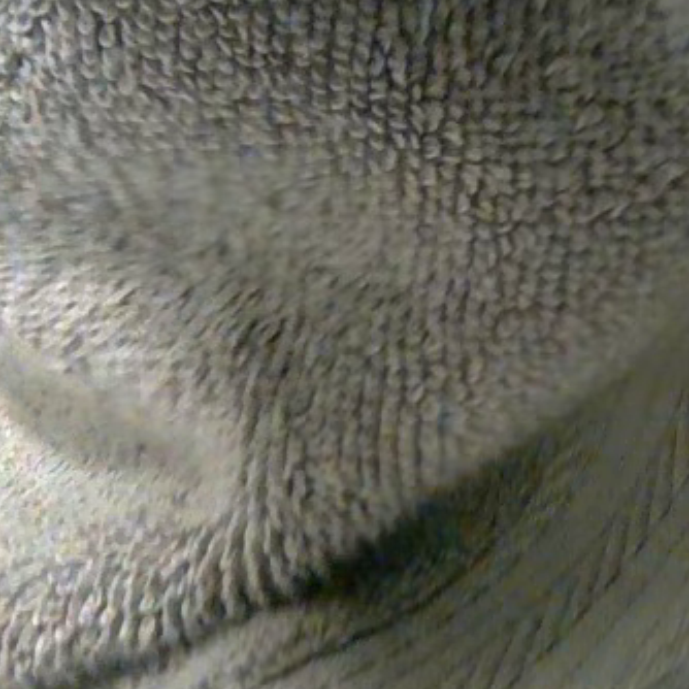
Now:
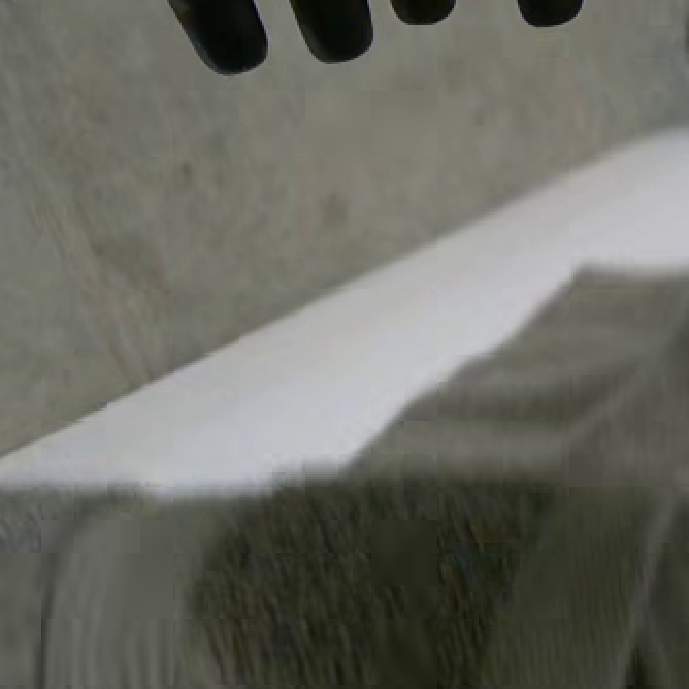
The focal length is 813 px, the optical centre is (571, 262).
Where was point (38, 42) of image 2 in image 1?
out of view
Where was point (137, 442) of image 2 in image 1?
out of view
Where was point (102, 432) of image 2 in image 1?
out of view
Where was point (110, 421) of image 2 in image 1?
out of view
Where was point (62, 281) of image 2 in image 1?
out of view
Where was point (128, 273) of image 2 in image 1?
out of view
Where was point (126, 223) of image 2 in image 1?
out of view
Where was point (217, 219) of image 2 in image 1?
out of view
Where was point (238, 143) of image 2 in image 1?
out of view
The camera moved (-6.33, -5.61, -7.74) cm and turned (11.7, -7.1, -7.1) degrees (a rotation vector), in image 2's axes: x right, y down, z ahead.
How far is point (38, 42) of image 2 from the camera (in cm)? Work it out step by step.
In image 1: out of view, so can't triangulate
Depth ≈ 60.8 cm
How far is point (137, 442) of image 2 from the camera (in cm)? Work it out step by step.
In image 1: out of view, so can't triangulate
Depth ≈ 56.5 cm
